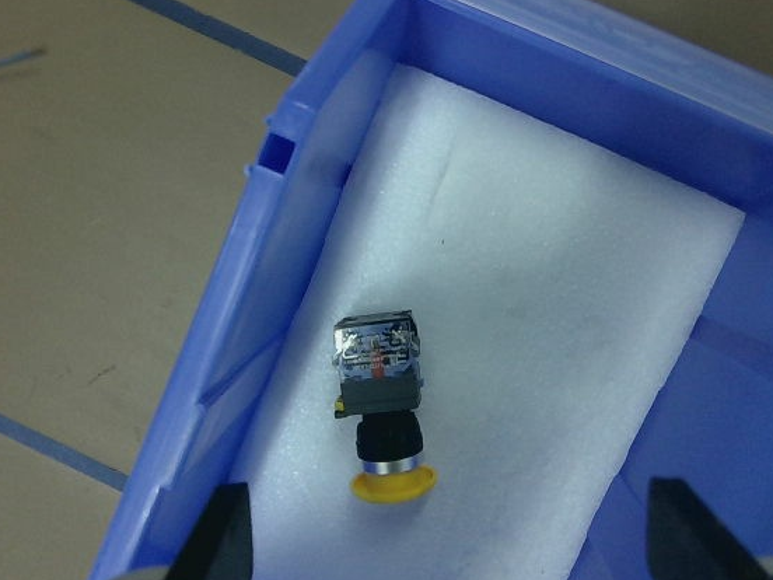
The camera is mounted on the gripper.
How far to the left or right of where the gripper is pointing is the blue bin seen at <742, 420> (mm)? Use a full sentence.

Laterally, the blue bin seen at <742, 420> lies away from the gripper tips by 114 millimetres to the right.

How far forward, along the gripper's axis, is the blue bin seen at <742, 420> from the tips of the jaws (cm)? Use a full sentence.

To be level with the blue bin seen at <742, 420>, the gripper must still advance 7.5 centimetres.

